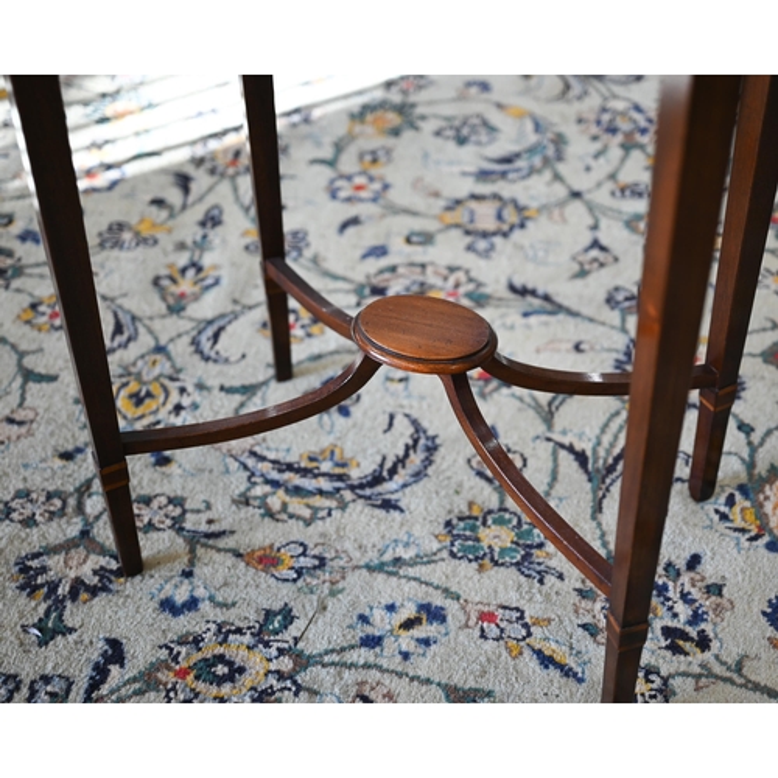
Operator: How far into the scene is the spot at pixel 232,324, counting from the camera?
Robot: Approximately 1.84 m.
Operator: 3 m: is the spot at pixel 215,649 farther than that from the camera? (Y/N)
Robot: N.
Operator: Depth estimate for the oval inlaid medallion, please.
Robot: Approximately 1.40 m.
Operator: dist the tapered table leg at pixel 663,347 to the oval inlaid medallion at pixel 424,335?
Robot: Approximately 0.37 m.
